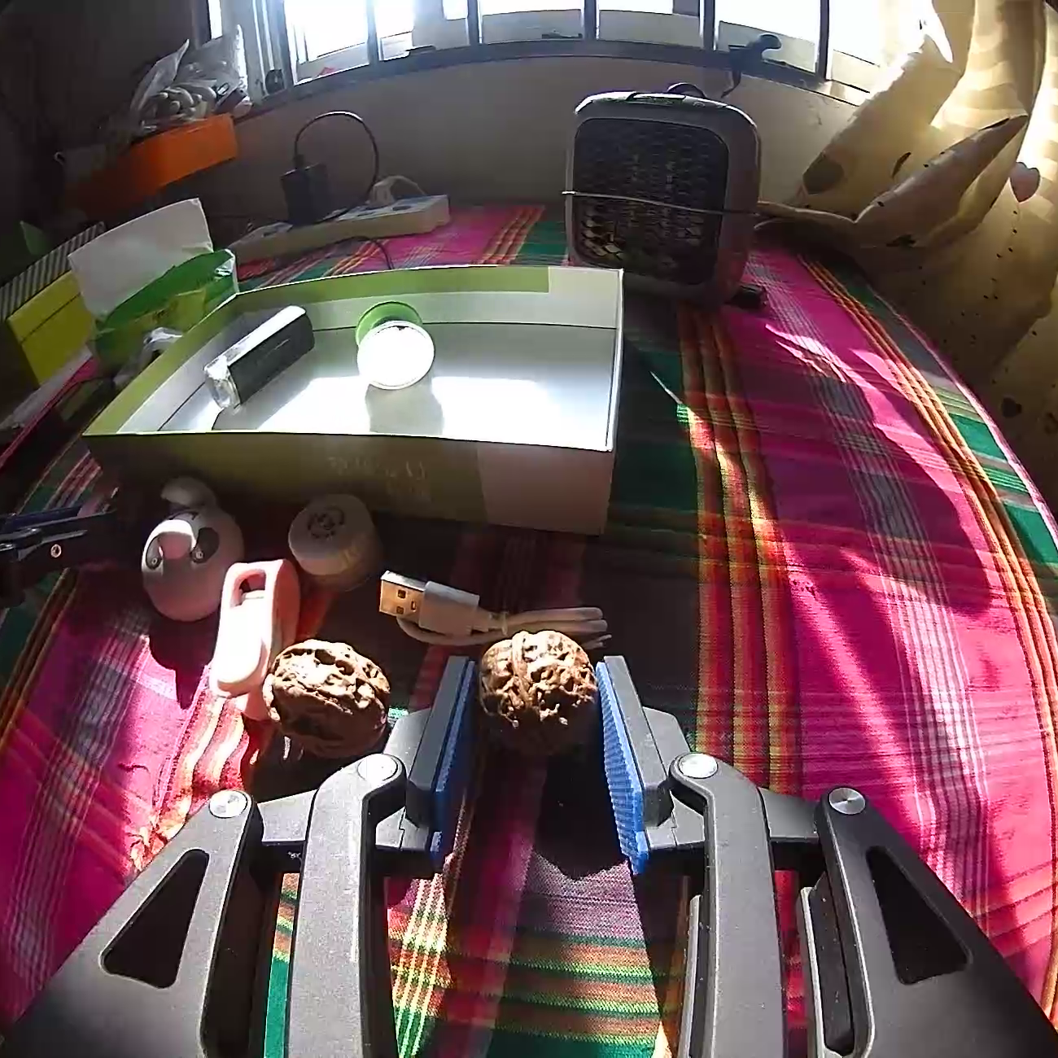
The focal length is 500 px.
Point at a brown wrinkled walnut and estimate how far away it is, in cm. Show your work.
Position in the image: (535, 677)
Endpoints: (481, 695), (596, 692)
Size in the image = √((596 − 481)² + (695 − 692)²) = 115 px
Actual size ≈ 2.6 cm
Distance from the camera = focal length × actual size / size in the image = 500 × 2.6 / 115 = 11.3 cm
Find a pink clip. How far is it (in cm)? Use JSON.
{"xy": [260, 592], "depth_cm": 13.1}
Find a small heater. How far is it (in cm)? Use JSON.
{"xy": [662, 170], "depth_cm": 21.2}
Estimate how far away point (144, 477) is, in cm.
17.7
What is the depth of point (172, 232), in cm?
26.9
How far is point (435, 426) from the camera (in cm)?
19.8
